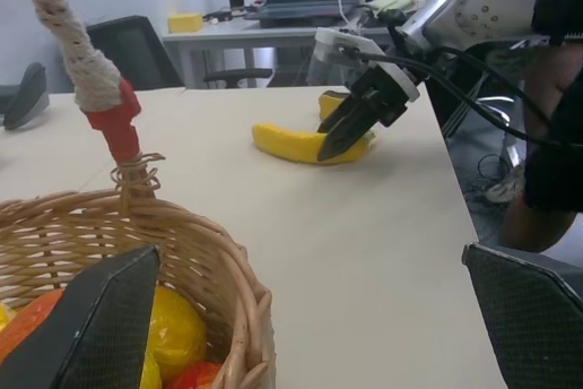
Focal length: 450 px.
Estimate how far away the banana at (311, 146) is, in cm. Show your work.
Physical size ≈ 3.3 cm
Edge pixels: (310, 163), (312, 133)
Size in pixels = √((312 - 310)² + (163 - 133)²) = 30 px
Depth = focal length · physical size / size in pixels = 450 · 3.3 / 30 = 49.5 cm
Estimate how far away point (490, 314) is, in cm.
9.3
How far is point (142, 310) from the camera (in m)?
0.091
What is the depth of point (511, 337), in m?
0.084
